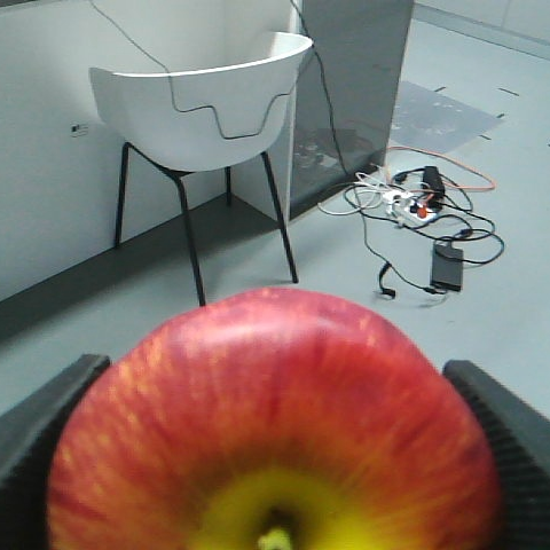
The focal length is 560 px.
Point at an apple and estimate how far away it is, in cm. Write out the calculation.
Location: (276, 418)
Opposite edges: (69, 419), (474, 419)
Apparent span = 474 - 69 = 405 px
Real span ≈ 6.7 cm
Depth = focal length * real span / apparent span = 560 * 6.7 / 405 = 9.3 cm
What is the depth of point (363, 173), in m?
2.373
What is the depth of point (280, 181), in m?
1.999
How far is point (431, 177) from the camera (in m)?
2.259
